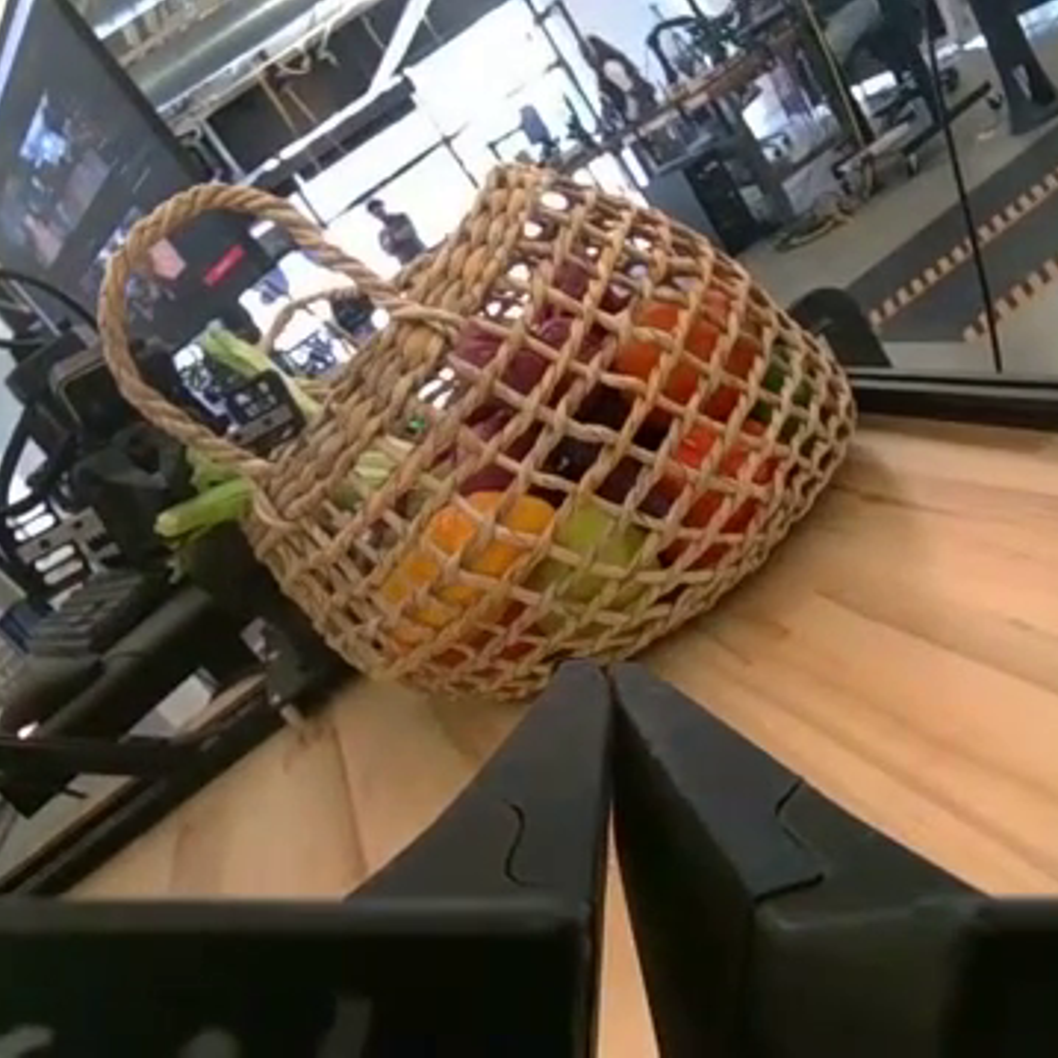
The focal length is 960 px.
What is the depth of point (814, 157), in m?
4.412
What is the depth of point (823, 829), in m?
0.066
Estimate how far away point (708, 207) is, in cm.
466.5
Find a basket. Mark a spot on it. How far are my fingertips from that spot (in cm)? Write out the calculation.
Where the fingertips would meet: at (615, 697), depth ≈ 10.9 cm
Basket: at (567, 452), depth ≈ 42.4 cm
Ahead = object depth − fingertip depth = 42.4 − 10.9 = 31.5 cm
Right of the fingertips ≈ 0.9 cm
Down from the fingertips ≈ -5.5 cm
Straight-line distance = √(ahead² + right² + down²) = √(31.5² + 0.9² + (-5.5)²) = 32.0 cm
